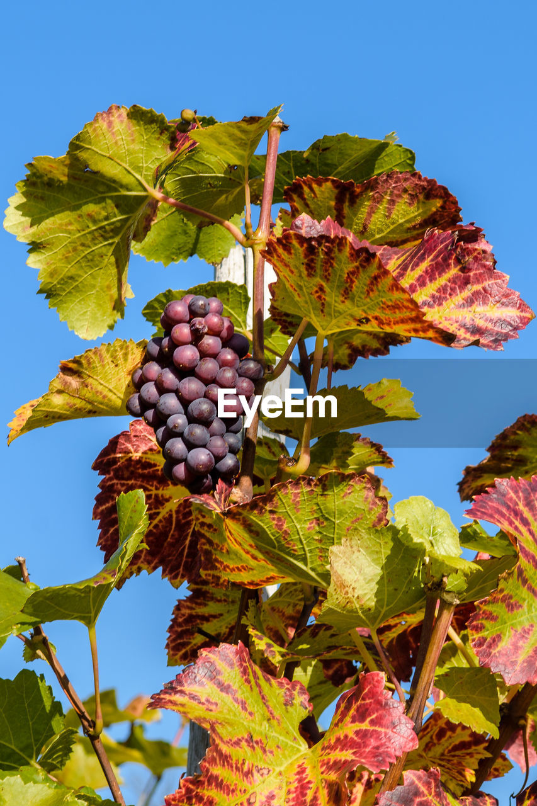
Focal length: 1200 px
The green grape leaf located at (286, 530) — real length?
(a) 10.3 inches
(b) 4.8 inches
(b)
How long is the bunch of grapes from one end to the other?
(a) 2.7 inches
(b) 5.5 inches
(b)
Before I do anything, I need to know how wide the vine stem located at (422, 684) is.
0.4 inches
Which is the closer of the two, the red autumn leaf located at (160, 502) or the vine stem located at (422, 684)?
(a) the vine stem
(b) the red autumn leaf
(a)
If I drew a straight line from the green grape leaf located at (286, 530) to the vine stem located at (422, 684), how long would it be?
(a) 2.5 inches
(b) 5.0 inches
(b)
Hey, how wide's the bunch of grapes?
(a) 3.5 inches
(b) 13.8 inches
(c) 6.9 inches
(a)
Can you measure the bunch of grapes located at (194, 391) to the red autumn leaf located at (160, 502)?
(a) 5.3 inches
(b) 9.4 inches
(a)
